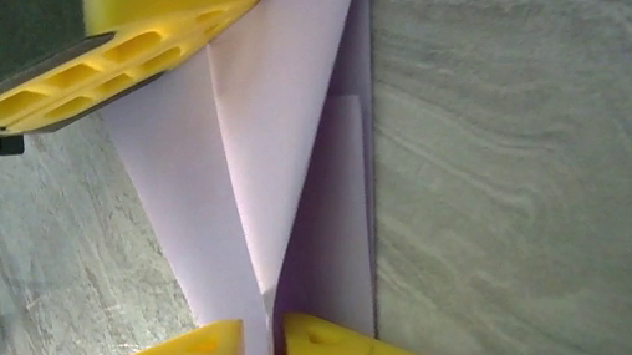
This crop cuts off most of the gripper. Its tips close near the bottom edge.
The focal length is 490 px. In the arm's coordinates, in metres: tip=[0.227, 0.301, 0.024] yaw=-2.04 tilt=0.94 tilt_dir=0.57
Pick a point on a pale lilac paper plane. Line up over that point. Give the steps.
Pale lilac paper plane: pixel (214, 142)
Going straight down, the gripper lands at: (271, 338)
Error right in the picture ≈ -0.026 m
Error up in the picture ≈ 0.038 m
Picture right, in the arm's axes = (cos(yaw), sin(yaw)) = (cos(-2.04), sin(-2.04)) = (-0.452, -0.892)
Picture up, in the arm's axes = (-sin(yaw), cos(yaw)) = (0.892, -0.452)
Move = error right × picture right + error up × picture up = -0.026 × (-0.452, -0.892) + 0.038 × (0.892, -0.452) = (0.046, 0.006) m
Goal = tip + move = (0.227, 0.301) + (0.046, 0.006) = (0.273, 0.307) m
Length of the move = √(0.046² + 0.006²) = 0.046 m
Already lined up (within 0.02 m)? 0.046 ≥ 0.02, so no
